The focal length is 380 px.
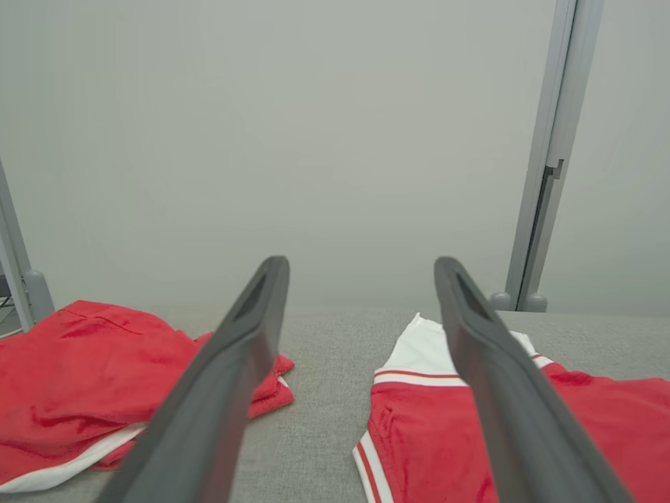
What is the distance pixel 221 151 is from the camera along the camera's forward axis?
0.69 meters

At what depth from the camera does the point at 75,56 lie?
2.161 ft

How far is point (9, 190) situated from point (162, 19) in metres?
0.46

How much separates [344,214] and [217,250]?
26.3 centimetres

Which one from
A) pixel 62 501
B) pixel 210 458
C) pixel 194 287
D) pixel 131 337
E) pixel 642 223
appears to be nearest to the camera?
pixel 210 458

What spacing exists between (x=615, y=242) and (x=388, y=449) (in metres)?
0.65

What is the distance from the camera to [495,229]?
0.68m

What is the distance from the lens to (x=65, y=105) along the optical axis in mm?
694

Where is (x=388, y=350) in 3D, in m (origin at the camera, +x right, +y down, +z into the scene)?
(0.053, 0.097, 0.372)

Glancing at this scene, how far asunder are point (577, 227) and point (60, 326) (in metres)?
0.76

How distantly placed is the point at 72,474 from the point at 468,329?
11.37 inches

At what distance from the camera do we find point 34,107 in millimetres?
703

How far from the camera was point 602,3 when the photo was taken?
1.690 feet

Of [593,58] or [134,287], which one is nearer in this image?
[593,58]

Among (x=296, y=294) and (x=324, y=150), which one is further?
(x=296, y=294)

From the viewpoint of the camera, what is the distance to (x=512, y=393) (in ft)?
0.21

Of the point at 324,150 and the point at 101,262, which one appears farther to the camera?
the point at 101,262

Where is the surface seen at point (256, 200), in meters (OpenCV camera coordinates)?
(-0.143, -0.093, 0.716)

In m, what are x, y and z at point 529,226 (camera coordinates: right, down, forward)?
(0.358, -0.044, 0.669)

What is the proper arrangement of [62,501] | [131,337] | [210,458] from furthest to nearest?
[131,337] → [62,501] → [210,458]

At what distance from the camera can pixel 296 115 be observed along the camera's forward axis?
0.65 meters

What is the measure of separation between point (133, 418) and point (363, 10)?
0.60 metres

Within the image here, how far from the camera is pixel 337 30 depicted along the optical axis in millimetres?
588
